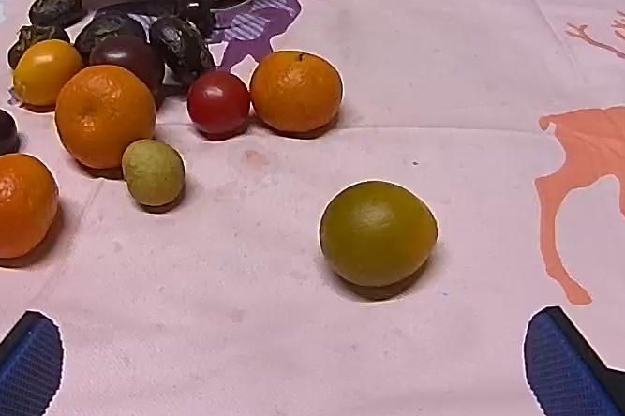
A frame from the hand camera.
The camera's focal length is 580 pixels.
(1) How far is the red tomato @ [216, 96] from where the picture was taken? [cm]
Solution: 26cm
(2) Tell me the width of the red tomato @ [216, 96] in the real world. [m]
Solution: 0.03m
